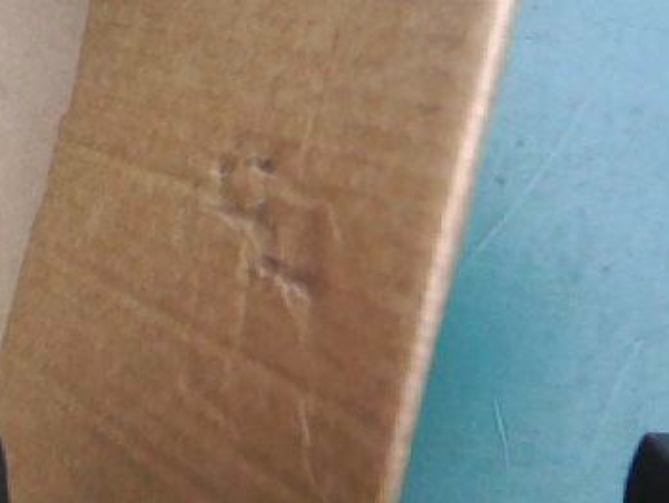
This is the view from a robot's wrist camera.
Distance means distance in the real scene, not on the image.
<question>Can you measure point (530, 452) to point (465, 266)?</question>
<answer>4.6 cm</answer>
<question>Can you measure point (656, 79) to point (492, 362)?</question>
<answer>7.4 cm</answer>
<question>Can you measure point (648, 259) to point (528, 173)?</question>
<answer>3.4 cm</answer>
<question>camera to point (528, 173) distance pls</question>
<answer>22.0 cm</answer>
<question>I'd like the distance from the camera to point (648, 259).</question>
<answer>21.9 cm</answer>
